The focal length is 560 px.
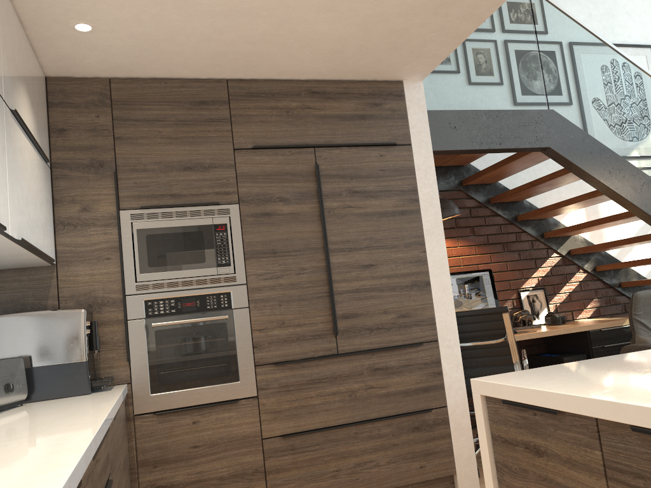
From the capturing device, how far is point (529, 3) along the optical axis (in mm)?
3985

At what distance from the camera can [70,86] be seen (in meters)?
2.84

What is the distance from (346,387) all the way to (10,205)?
1.84 m

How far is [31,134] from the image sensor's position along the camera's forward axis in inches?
90.0

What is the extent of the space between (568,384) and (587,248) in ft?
13.2

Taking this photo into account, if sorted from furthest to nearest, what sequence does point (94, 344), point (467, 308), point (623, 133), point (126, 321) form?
point (467, 308) > point (623, 133) > point (126, 321) > point (94, 344)

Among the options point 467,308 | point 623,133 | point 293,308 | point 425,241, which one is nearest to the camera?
point 293,308

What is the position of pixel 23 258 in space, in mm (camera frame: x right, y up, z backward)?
(-1270, -60, -2369)

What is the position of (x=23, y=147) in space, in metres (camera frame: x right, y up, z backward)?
(-1.17, 0.37, -2.18)

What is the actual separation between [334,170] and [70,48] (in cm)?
143

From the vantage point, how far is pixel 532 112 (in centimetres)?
380

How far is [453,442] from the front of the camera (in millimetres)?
3127

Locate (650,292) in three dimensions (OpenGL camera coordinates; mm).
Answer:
(2108, -316, -3663)

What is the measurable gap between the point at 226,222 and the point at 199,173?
11.5 inches

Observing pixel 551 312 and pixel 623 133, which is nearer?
pixel 623 133

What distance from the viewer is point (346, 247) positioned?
312cm

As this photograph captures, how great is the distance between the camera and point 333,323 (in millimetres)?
3021

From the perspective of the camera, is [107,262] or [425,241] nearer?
[107,262]

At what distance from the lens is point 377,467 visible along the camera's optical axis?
9.80 ft

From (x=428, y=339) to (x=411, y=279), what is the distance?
0.35m

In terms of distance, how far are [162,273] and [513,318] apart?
314 centimetres

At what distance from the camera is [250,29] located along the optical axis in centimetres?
258

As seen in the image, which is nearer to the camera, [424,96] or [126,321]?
[126,321]
